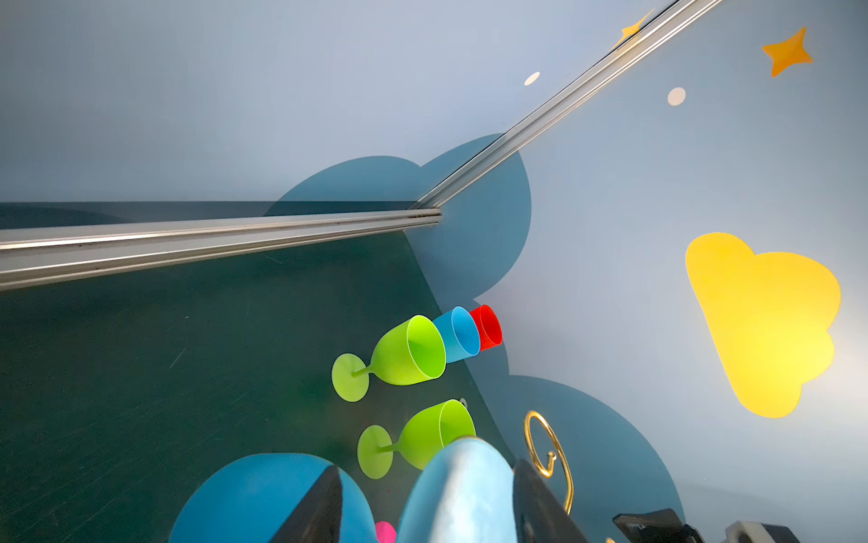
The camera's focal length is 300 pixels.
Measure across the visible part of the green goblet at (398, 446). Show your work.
True size ≈ 18.2 cm
Edge pixels: (358, 460), (473, 422)
Size in pixels = √((473 - 358)² + (460 - 422)²) = 121 px
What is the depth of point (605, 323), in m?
0.675
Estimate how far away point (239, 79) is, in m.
0.225
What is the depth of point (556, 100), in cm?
58.2
